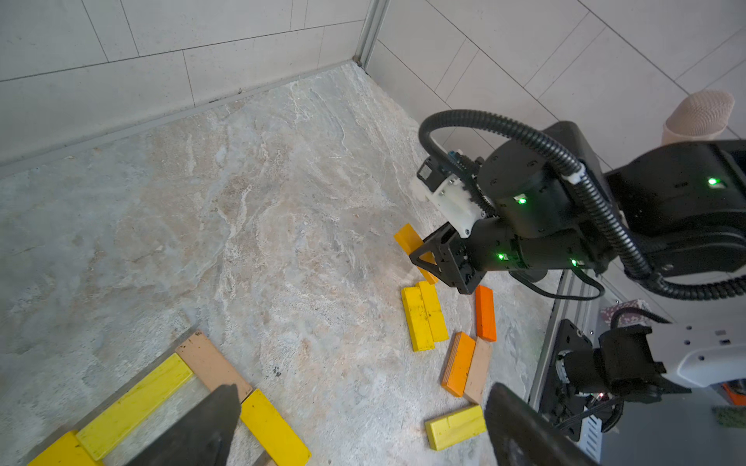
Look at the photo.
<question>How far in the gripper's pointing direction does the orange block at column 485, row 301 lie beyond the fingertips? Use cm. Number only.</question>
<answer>30.6</answer>
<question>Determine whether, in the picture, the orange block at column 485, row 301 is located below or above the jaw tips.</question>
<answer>Above.</answer>
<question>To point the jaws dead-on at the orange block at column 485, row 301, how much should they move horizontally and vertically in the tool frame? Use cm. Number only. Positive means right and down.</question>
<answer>+21.9, +20.7</answer>
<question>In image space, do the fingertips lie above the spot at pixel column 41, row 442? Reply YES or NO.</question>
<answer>YES.</answer>
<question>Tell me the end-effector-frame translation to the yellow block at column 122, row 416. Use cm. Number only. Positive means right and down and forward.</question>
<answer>-22.1, +15.4, +8.5</answer>
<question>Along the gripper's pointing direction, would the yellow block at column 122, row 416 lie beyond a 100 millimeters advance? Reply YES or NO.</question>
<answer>NO.</answer>
